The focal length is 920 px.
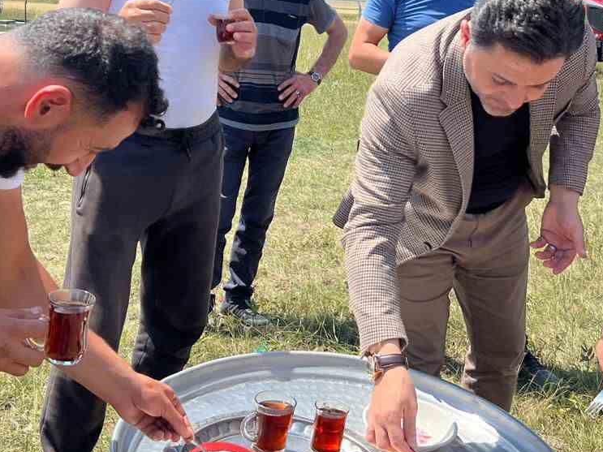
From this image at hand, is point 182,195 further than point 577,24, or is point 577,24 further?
point 182,195

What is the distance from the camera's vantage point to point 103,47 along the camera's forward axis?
5.55ft

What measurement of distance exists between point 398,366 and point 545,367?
2.37 metres

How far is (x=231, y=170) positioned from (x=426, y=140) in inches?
97.1

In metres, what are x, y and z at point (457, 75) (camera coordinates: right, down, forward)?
(0.48, -0.46, 2.78)

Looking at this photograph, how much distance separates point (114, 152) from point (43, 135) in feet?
4.05

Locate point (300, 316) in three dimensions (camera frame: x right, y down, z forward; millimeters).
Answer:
(-2, 498, 5178)

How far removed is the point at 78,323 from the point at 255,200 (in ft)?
10.5

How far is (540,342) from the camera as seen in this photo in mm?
4902

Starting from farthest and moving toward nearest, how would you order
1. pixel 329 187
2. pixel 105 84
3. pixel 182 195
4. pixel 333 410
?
pixel 329 187 > pixel 182 195 > pixel 333 410 > pixel 105 84

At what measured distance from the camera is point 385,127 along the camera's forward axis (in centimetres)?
282

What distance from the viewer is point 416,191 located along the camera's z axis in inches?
119

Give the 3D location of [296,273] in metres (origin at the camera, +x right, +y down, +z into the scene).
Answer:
(-0.03, 0.30, 5.91)

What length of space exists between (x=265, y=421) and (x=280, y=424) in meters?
0.04

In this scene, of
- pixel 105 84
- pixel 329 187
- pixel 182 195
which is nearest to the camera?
pixel 105 84

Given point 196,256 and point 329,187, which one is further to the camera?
point 329,187

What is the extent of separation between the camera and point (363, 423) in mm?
2525

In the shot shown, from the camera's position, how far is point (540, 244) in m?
3.24

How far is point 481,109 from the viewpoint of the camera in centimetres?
291

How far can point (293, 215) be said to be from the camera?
7.31 meters

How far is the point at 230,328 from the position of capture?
4976mm

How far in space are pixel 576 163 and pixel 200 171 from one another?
1303 millimetres

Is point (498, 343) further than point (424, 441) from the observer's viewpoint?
Yes
